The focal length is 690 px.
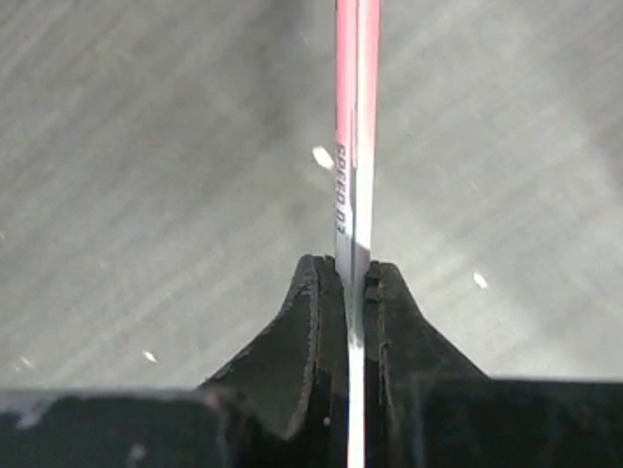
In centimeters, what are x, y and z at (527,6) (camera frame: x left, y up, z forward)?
(-4.6, 4.8, 14.0)

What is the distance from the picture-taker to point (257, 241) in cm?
17.6

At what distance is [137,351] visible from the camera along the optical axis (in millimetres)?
198

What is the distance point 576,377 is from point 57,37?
0.186 m

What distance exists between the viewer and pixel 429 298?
195 mm

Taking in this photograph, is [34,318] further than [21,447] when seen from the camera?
Yes

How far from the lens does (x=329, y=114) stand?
6.05 inches

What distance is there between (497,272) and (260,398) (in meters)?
0.127

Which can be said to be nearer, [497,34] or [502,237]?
[497,34]

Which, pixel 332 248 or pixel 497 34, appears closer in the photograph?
pixel 497 34

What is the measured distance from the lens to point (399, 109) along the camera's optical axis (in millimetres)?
154

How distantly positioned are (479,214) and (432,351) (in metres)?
0.090

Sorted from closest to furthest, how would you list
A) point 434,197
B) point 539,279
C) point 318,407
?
point 318,407 < point 434,197 < point 539,279

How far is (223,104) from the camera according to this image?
5.90 inches

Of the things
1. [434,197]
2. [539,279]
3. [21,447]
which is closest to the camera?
[21,447]

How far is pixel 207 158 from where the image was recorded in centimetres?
15.9

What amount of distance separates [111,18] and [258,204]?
0.055m

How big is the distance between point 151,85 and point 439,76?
62 mm

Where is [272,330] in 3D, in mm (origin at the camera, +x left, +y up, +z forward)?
(6, -14, 104)

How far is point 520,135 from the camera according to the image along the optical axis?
161mm

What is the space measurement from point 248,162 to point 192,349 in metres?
0.066

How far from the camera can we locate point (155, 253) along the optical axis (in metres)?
0.176

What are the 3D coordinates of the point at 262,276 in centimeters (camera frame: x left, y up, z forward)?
(1.3, -1.1, 18.4)
